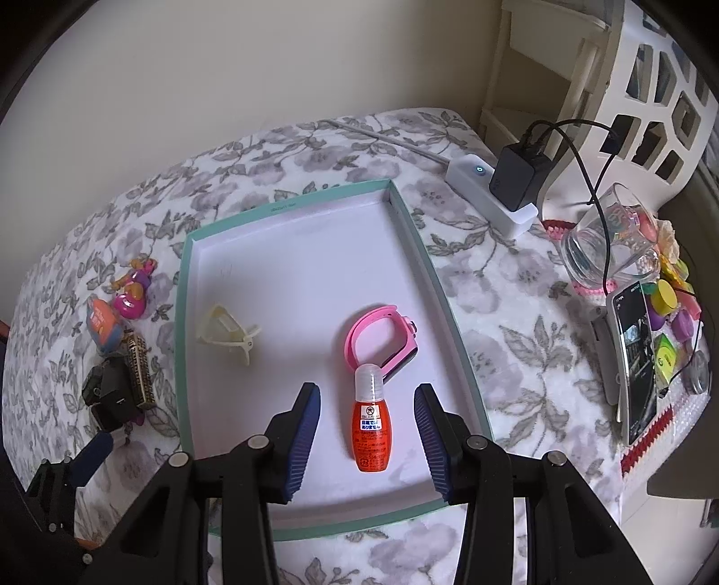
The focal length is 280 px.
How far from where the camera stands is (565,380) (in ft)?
0.667

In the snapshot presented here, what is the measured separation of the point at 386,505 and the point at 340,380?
106 mm

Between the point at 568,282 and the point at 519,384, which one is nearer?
the point at 519,384

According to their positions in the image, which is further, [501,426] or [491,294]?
[491,294]

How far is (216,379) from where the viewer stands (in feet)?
0.707

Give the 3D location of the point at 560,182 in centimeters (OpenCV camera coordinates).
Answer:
(23.8, -16.4, 24.5)

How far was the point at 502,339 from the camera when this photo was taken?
223 mm

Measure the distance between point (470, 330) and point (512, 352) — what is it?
4.5cm

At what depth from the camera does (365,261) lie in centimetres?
25.5

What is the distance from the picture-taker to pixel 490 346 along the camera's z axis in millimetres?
221

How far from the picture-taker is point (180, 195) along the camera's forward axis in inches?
12.52

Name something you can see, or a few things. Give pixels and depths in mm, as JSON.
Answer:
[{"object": "tray", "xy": [182, 360], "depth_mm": 202}, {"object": "orange bottle", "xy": [370, 428], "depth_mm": 171}]

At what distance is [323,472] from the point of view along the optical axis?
186mm

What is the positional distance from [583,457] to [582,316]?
145 mm

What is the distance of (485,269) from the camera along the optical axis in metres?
0.250

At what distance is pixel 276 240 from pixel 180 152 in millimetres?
339

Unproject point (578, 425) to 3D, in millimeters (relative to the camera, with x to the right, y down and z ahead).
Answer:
(199, 101, 186)

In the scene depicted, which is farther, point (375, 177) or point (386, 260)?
point (375, 177)
